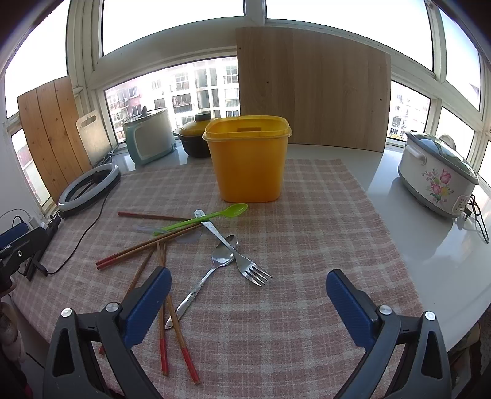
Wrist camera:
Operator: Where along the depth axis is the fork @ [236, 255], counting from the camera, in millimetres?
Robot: That's 266 millimetres.
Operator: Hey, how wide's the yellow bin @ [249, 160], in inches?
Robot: Just about 4.8 inches.
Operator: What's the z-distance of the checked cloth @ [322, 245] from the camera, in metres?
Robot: Depth: 0.274 metres.
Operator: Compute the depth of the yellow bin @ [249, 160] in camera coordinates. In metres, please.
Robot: About 0.290 metres.
